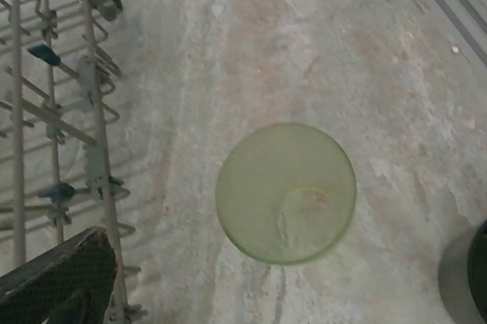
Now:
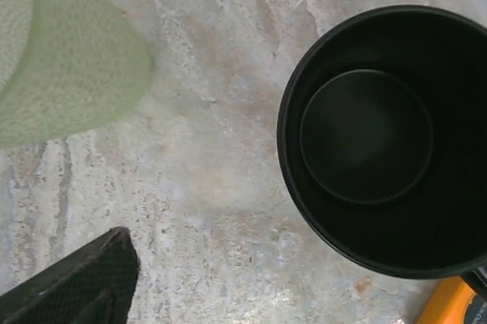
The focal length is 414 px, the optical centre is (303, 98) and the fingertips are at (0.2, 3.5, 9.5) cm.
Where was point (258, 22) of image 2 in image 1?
[415, 196]
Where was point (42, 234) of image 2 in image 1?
out of view
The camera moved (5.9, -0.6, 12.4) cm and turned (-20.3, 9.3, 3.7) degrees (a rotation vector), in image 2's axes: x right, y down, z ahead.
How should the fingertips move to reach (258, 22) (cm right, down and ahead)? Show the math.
Match in image 1: (415, 196)
Lens distortion: small
Corrected for the turn = (415, 196) rotated by (20.3, -9.3, -3.7) degrees = (345, 41)
Shift in x = 345 - 258 = 87 px
Pixels from centre = 345 - 303 = 42 px
Depth = (focal length * move right - pixels from centre * move ahead) / shift = (414 * 5.9 - 42 * 12.4) / 87 = (2442.6 - 520.8) / 87 = 1921.8 / 87 = 22.1 cm
Right of the camera = (x - centre x) * depth / focal length = (258 - 303) * 22.1 / 414 = -2.4 cm
Down from the camera = (y - centre y) * depth / focal length = (22 - 98) * 22.1 / 414 = -4.1 cm
Offset = (right, down, depth) - fingertips = (-2.4, -4.1, 22.1) - (0.2, 3.5, 9.5) = (-2.6, -7.6, 12.6) cm
Is that point where the fingertips would close? no
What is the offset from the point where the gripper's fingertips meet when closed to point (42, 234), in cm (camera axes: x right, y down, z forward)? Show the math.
Match in image 1: out of view, so can't triangulate
Estimated depth ~ 20.8 cm
Right of the camera ~ -13.3 cm
Down from the camera ~ 6.9 cm
Offset = (right, down, depth) - fingertips = (-13.3, 6.9, 20.8) - (0.2, 3.5, 9.5) = (-13.5, 3.4, 11.3) cm
Is that point where the fingertips would close? no
